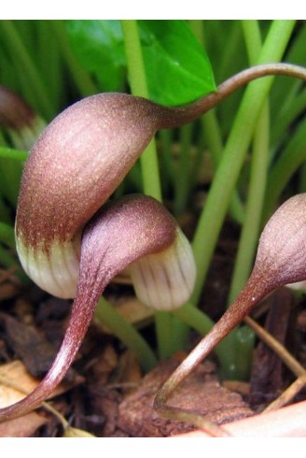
Let me know the depth of the wood chip at x=184, y=397. [cm] -> 16.7 centimeters
The purple-brown stem at x=215, y=335 is how far from the green leaf at x=159, y=58? [cm] -> 5.6 centimeters
Let me know the depth of the slender green stalk at x=146, y=164. [cm] -> 16.7 centimeters
What distance is there between the wood chip at x=184, y=397 and the slender green stalk at x=146, y=164? [cm] -> 3.8 centimeters
